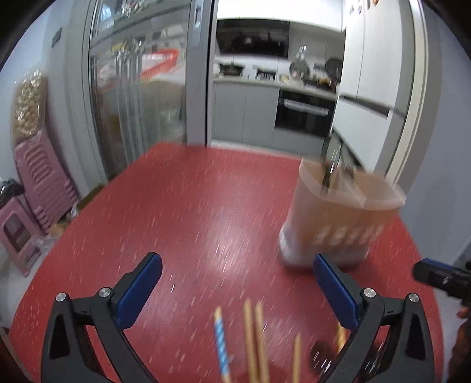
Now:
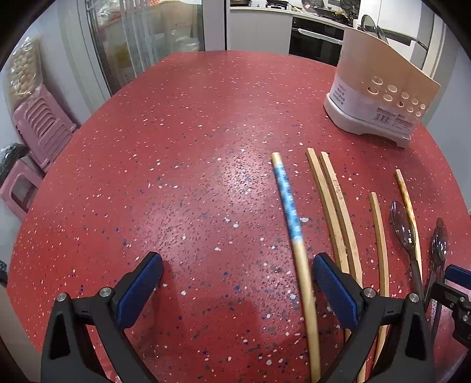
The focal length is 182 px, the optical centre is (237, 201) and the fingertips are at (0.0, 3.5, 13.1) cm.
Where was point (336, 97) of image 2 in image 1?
[286, 239]
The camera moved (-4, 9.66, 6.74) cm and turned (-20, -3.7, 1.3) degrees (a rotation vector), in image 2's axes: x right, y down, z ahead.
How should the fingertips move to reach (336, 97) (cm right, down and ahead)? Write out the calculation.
Match in image 1: (286, 239)
Lens distortion: too large to triangulate
Depth by eye ≈ 17.8 cm
Right of the camera ≈ 12.5 cm
Down from the camera ≈ -13.1 cm
Offset = (right, down, depth) - fingertips = (12.5, -13.1, 17.8) - (0.0, 3.5, 13.1) = (12.5, -16.6, 4.7) cm
Would the fingertips close on that exact spot? no
